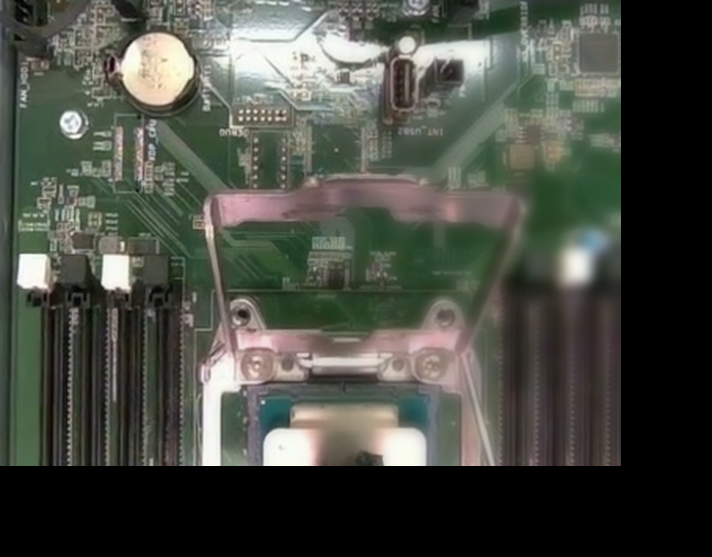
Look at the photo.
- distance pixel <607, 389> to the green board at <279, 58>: 129 mm
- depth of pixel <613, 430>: 169 mm
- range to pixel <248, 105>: 175 mm
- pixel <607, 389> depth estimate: 169 mm
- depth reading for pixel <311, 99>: 175 mm
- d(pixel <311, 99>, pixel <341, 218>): 35 mm
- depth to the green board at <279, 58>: 175 mm
